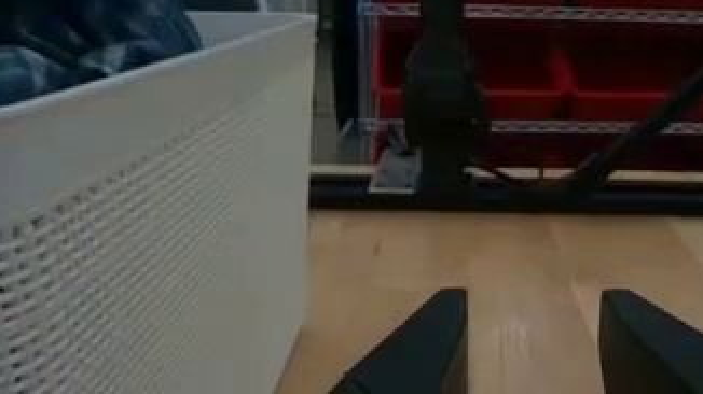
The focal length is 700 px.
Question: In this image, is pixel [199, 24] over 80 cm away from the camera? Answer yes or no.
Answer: No

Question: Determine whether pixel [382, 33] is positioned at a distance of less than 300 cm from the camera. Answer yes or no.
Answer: Yes

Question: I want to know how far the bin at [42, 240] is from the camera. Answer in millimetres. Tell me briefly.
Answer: Along the camera's viewing axis, the bin at [42, 240] is 167 mm out.

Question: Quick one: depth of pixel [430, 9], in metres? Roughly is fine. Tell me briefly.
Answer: In this image, the depth of pixel [430, 9] is roughly 0.70 m.

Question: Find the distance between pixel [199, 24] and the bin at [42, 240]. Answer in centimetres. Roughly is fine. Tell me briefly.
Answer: The distance of pixel [199, 24] from the bin at [42, 240] is about 31 cm.

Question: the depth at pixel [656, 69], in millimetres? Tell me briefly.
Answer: The depth of pixel [656, 69] is 1983 mm.

